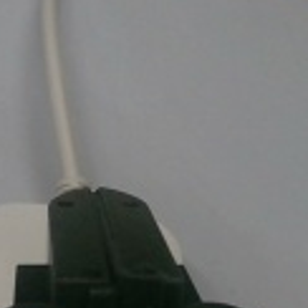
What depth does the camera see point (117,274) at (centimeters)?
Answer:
7.6 centimeters.
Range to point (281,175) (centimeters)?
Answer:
23.2 centimeters.
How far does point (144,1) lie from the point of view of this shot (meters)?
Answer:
0.274 meters.
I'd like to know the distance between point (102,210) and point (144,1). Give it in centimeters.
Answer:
19.4 centimeters.
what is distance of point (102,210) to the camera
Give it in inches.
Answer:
3.8 inches.
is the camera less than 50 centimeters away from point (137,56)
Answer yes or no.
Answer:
Yes.
